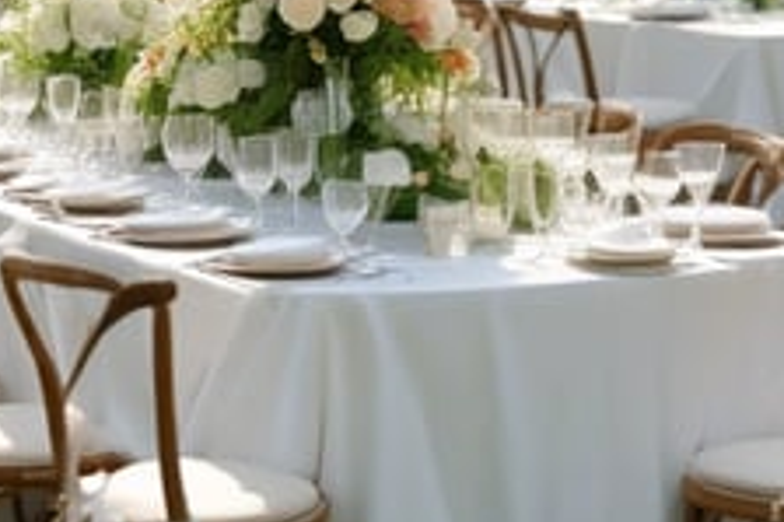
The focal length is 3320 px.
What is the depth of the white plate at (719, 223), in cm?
703.1
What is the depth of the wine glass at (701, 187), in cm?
692.6
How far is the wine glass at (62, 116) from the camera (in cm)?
807.0
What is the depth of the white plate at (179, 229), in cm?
705.1
